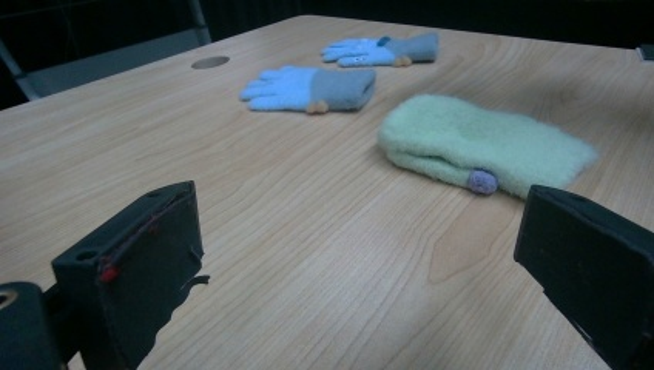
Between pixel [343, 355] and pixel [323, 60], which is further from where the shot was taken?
Pixel [323, 60]

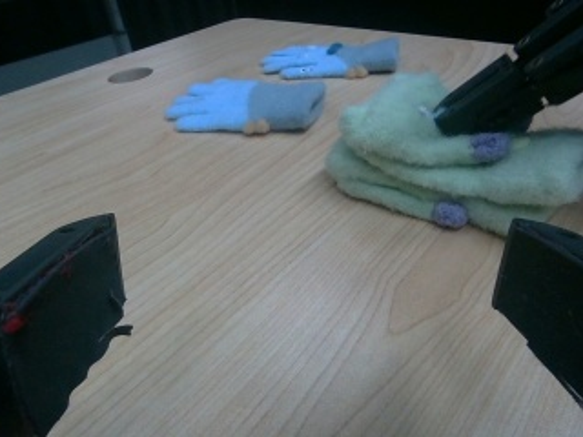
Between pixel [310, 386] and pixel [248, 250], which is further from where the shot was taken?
Pixel [248, 250]

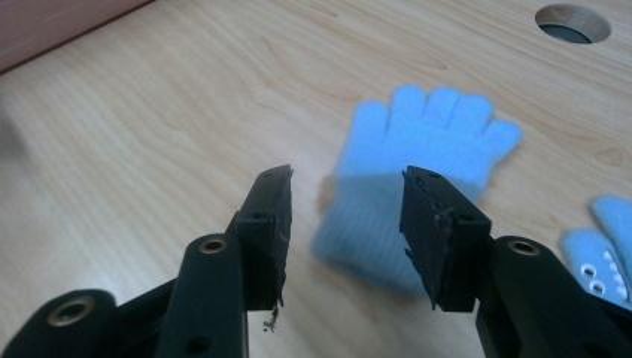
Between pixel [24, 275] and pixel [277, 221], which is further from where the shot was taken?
Pixel [24, 275]

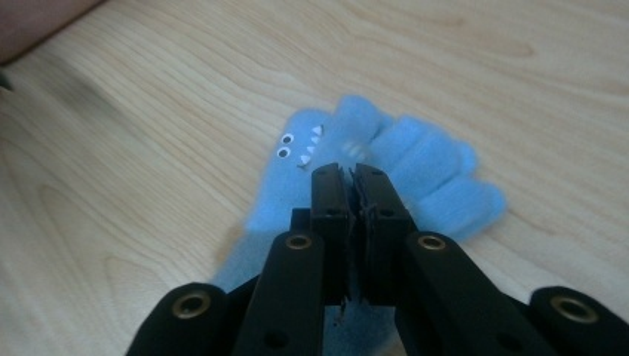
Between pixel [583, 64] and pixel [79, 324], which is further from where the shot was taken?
Pixel [583, 64]

